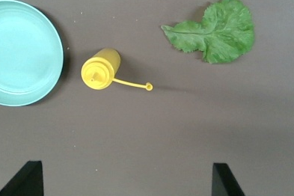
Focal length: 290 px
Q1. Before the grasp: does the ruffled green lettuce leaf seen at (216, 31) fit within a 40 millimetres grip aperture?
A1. no

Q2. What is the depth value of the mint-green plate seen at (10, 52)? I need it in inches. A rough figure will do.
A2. About 22 inches.

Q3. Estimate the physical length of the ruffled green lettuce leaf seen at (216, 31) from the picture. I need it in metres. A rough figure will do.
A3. About 0.14 metres.

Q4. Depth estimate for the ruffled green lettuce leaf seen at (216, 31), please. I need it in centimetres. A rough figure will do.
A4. I'd say 53 centimetres.

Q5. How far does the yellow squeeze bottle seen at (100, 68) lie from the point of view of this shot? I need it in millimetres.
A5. The depth is 406 millimetres.

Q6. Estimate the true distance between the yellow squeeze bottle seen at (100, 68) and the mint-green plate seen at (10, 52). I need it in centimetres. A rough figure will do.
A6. approx 24 centimetres

